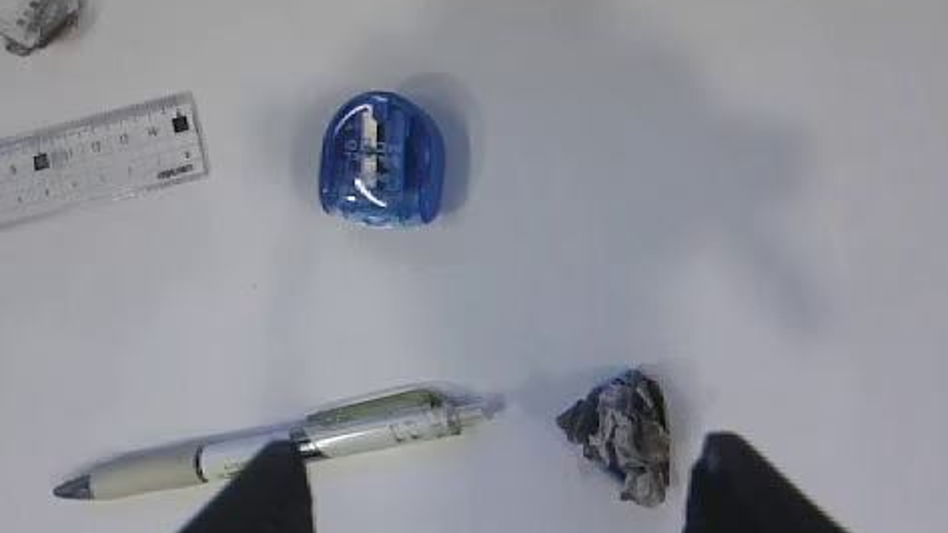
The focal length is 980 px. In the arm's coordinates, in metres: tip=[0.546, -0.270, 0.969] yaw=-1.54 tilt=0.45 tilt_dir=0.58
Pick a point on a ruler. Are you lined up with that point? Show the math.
Ruler: pixel (143, 147)
Spot straight below the gripper: (624, 317)
Gap right in the image ≈ -0.162 m
Gap up in the image ≈ 0.054 m
Image right, in the arm's axes = (cos(yaw), sin(yaw)) = (cos(-1.54), sin(-1.54)) = (0.031, -1.000)
Image up, in the arm's axes = (-sin(yaw), cos(yaw)) = (1.000, 0.031)
Move = gap right · image right + gap up · image up = -0.162 · (0.031, -1.000) + 0.054 · (1.000, 0.031) = (0.049, 0.164) m
Target = tip + move = (0.546, -0.270) + (0.049, 0.164) = (0.595, -0.106) m
Length of the move = √(0.049² + 0.164²) = 0.171 m
Lined up (within 0.02 m)? 0.171 ≥ 0.02, so no
